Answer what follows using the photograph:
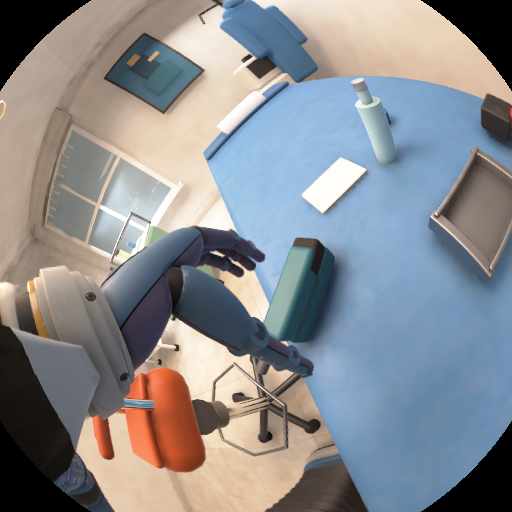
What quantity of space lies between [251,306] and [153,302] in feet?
4.589

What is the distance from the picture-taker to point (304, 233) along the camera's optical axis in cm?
41.8

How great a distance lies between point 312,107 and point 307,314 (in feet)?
2.888

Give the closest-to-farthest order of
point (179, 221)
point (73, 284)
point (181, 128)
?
point (73, 284), point (181, 128), point (179, 221)

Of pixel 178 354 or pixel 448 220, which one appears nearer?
pixel 448 220

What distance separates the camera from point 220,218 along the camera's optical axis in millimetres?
2353

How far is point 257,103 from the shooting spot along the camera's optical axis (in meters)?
1.083

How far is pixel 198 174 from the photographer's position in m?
2.365

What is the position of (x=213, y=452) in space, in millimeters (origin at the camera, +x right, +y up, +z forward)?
(-395, -1825, 961)

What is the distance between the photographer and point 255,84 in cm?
124.9

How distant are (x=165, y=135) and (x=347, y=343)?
2.678 metres

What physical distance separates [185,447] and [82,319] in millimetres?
623

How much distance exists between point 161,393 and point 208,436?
1444mm

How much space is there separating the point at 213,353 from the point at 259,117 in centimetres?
195.7

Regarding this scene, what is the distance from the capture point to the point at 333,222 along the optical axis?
37.3 centimetres

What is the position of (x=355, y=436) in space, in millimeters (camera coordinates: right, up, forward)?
(166, -300, 165)

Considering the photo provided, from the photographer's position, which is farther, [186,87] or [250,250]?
[186,87]

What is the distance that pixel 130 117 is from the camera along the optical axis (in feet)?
4.786

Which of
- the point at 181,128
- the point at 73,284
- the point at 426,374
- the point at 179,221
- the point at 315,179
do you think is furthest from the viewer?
the point at 179,221

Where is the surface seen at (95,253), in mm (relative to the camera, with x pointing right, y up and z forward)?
(-2926, 46, 2445)

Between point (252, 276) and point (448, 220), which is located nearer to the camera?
point (448, 220)

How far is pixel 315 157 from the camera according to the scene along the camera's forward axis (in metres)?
0.490

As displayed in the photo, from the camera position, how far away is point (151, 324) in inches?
2.40
